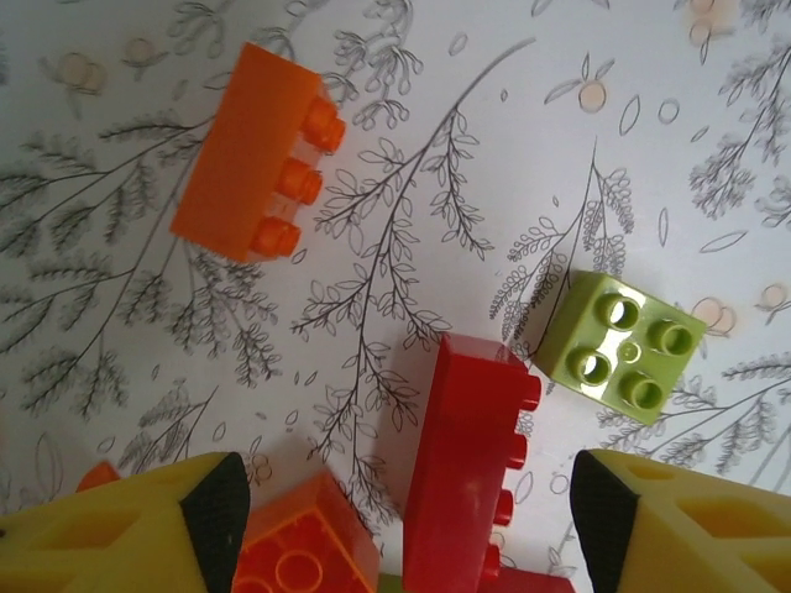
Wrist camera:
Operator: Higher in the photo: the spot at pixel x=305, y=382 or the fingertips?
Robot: the spot at pixel x=305, y=382
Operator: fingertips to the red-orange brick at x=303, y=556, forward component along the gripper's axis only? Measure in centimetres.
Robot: roughly 1.8 cm
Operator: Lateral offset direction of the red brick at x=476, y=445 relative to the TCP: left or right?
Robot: right
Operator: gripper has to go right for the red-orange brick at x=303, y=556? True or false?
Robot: false
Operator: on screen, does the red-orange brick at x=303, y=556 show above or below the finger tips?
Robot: below
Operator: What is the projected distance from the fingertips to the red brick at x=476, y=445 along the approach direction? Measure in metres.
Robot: roughly 0.021 m
